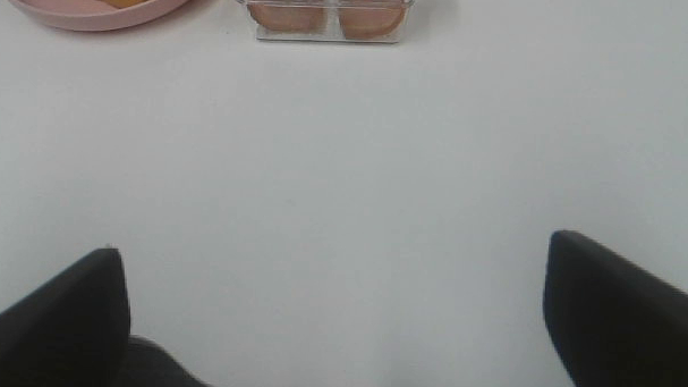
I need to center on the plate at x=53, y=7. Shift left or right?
left
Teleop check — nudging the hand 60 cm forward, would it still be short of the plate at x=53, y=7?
no
